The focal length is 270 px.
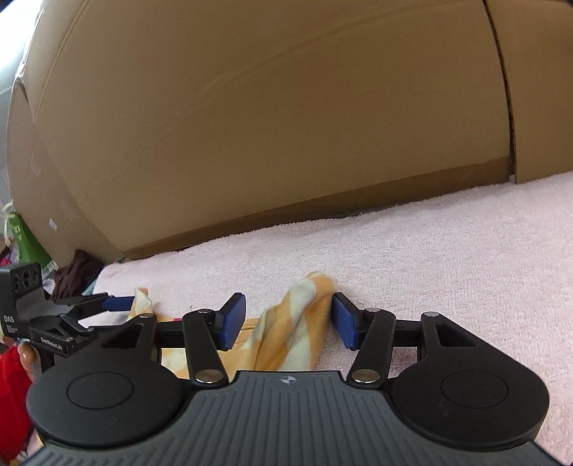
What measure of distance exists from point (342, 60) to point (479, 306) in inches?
7.92

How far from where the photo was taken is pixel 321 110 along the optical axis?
217 millimetres

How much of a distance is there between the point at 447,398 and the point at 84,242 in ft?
2.961

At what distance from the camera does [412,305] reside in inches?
5.96

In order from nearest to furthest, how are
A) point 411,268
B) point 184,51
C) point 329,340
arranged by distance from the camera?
point 329,340
point 411,268
point 184,51

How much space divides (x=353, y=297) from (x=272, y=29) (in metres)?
0.223

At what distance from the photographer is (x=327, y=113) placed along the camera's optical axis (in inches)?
8.55

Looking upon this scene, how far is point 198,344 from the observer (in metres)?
0.072

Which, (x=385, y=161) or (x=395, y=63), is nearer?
(x=395, y=63)

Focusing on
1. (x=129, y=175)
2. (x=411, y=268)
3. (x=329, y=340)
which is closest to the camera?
(x=329, y=340)

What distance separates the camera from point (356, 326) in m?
0.097

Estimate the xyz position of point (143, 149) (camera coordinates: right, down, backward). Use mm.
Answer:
(-198, -115, -311)

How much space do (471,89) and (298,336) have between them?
0.738 ft

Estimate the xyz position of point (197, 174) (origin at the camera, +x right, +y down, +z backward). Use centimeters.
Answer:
(-11.6, -7.5, -31.6)

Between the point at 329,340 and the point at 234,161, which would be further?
the point at 234,161

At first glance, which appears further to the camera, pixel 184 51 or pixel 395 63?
pixel 184 51

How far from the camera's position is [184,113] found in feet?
0.842

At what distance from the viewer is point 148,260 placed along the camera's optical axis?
459mm

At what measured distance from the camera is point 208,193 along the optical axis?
1.093ft

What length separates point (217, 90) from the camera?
229mm

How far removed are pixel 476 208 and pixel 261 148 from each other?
21.1 centimetres

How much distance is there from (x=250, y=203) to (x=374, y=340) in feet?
0.888

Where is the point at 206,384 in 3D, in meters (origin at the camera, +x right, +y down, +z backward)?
(-0.020, 0.036, -0.054)
